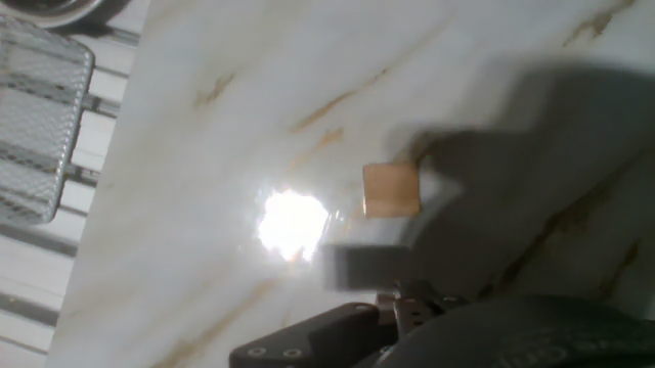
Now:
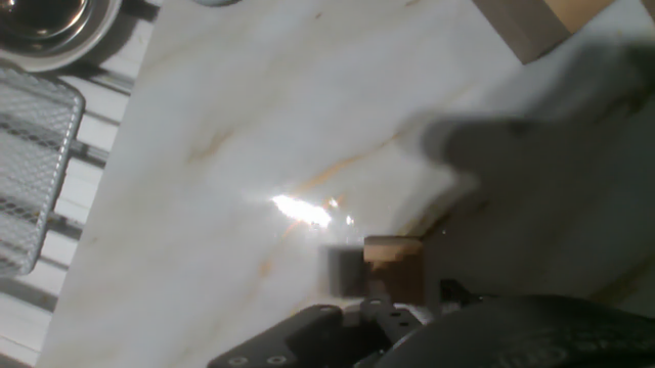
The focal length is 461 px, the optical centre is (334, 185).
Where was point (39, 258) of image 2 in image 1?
[59, 206]
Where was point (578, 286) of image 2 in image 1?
[560, 197]
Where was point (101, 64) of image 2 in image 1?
[107, 23]
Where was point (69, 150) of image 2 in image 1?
[82, 103]
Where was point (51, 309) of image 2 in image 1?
[73, 253]
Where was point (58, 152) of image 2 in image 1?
[73, 105]
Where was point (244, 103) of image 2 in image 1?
[242, 50]
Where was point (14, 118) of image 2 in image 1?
[30, 76]
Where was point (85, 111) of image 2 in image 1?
[95, 66]
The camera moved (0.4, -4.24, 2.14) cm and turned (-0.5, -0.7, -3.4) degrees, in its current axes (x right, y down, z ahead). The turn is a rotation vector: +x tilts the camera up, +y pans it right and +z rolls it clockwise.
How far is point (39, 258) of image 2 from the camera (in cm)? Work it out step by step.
Match in image 1: (59, 206)
Lens distortion: small
Corrected for the turn = (59, 206) rotated by (0.5, 0.7, 3.4) degrees = (66, 186)
Shift in y = 186 - 258 = -72 px
Pixels from centre = 186 - 185 = 1 px
Depth = (focal length * move down - pixels from centre * move ahead) / shift = (461 * (-4.24) - 1 * 2.14) / (-72) = (-1954.64 - 2.14) / (-72) = -1956.78 / (-72) = 27.2 cm
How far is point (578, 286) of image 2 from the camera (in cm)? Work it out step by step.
Match in image 1: (560, 197)
Lens distortion: small
Corrected for the turn = (560, 197) rotated by (0.5, 0.7, 3.4) degrees = (566, 207)
Shift in y = 207 - 286 = -79 px
Pixels from centre = 207 - 185 = 22 px
Depth = (focal length * move down - pixels from centre * move ahead) / shift = (461 * (-4.24) - 22 * 2.14) / (-79) = (-1954.64 - 47.08) / (-79) = -2001.72 / (-79) = 25.3 cm
